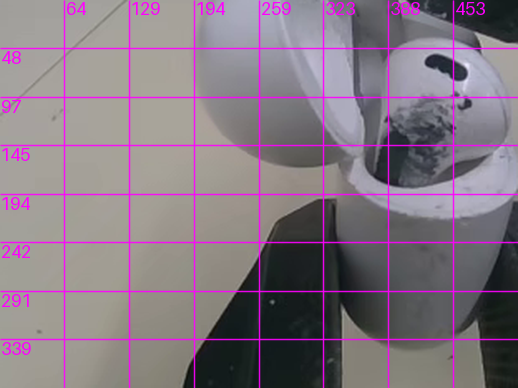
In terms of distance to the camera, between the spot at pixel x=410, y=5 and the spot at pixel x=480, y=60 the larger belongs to the spot at pixel x=410, y=5.
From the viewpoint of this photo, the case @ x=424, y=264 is 6.9 cm away.
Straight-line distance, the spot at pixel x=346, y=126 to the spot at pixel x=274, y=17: 1.4 cm.
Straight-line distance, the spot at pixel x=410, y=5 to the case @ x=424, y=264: 3.8 cm.
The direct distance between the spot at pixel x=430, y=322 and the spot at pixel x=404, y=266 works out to 1.0 cm.
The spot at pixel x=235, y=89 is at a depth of 6.6 cm.
